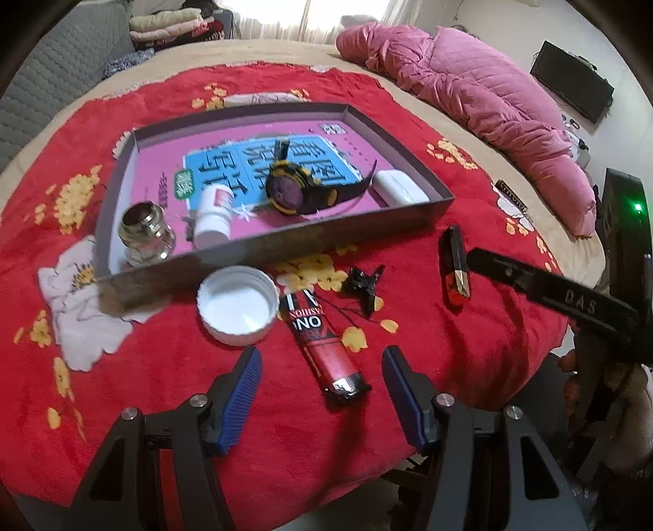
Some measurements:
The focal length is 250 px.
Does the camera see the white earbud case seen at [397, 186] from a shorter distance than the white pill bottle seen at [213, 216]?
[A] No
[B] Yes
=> A
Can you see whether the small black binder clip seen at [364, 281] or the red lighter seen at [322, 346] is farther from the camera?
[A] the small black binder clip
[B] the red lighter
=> A
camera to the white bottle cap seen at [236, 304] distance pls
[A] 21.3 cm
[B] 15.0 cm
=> B
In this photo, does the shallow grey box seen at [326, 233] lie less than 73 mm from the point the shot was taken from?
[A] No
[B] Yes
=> A
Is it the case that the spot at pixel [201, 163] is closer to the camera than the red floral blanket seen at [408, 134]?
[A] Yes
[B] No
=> A
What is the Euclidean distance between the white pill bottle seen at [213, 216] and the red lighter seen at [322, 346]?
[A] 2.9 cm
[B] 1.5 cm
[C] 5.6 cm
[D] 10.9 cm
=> D
